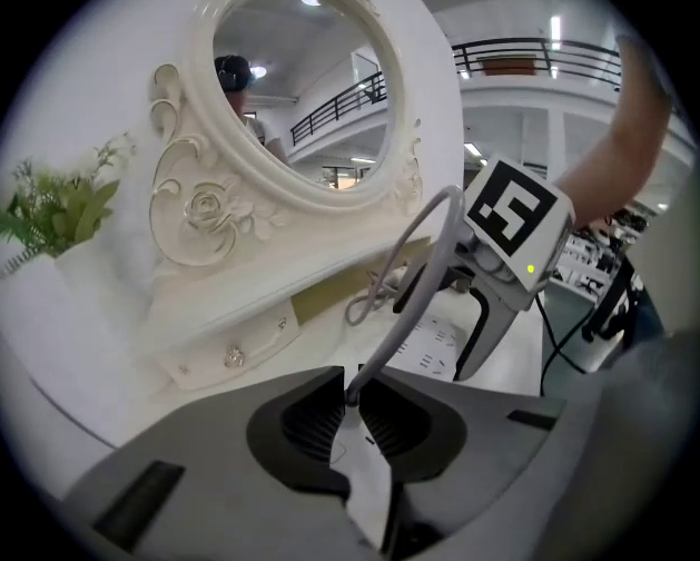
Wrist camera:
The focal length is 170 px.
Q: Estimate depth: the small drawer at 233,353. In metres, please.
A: I'd estimate 0.15 metres.
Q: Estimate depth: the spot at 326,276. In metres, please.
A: I'd estimate 0.21 metres.
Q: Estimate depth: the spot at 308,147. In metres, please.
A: I'd estimate 4.21 metres.
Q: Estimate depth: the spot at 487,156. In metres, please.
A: I'd estimate 3.44 metres.
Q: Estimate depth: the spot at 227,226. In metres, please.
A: I'd estimate 0.20 metres.
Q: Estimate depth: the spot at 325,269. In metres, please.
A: I'd estimate 0.20 metres.
